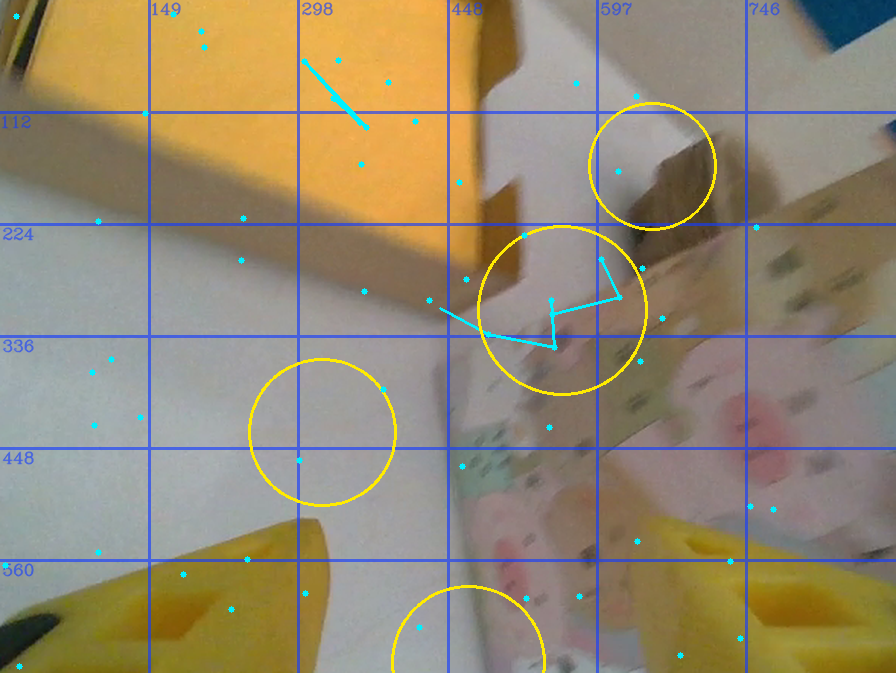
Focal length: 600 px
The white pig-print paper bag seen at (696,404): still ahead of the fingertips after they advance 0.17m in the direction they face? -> No.
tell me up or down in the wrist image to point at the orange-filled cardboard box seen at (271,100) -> Up.
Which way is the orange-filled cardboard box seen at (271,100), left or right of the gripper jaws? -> Left.
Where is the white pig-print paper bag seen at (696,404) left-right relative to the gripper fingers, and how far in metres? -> 0.071m to the right.
